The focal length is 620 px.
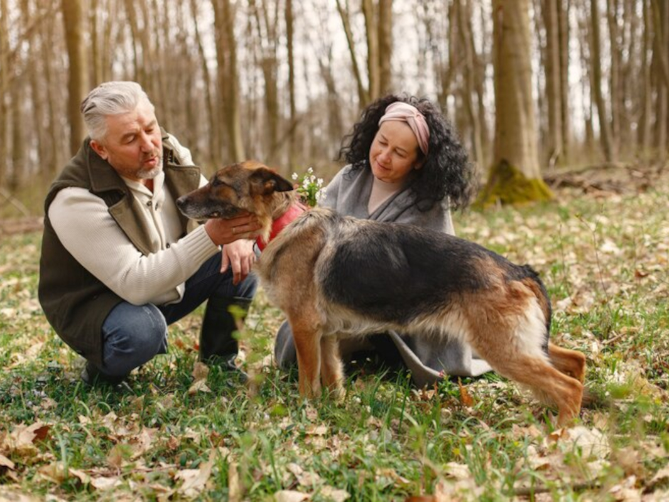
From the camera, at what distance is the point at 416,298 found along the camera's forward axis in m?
3.74

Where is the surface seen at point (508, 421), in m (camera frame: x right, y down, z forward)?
(1.02, 1.00, 3.67)

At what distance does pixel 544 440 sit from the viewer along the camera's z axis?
10.4ft

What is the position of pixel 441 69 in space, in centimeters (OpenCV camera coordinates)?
(535, -905, 3109)

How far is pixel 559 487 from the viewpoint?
2642mm

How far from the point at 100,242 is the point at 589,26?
23.5m

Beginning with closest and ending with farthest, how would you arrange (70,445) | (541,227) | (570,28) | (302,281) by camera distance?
(70,445) → (302,281) → (541,227) → (570,28)

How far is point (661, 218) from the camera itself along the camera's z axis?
8.70m

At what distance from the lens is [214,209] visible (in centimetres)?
398

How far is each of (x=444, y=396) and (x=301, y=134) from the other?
1618 inches

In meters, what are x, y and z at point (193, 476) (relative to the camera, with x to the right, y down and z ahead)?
(-0.65, 1.04, 2.88)

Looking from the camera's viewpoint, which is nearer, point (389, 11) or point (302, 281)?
point (302, 281)

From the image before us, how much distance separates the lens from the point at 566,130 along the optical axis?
19619 mm

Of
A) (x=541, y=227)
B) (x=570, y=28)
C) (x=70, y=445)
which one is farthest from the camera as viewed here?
(x=570, y=28)

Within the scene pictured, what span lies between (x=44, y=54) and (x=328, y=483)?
26.5 m

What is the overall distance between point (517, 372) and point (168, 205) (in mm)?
2722

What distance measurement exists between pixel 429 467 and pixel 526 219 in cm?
780

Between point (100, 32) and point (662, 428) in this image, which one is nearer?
point (662, 428)

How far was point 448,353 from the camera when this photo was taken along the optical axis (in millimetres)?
4387

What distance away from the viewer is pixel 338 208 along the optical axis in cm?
495

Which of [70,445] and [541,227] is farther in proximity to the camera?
[541,227]

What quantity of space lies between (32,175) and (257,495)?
104 feet

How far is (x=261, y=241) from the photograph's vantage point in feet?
13.8
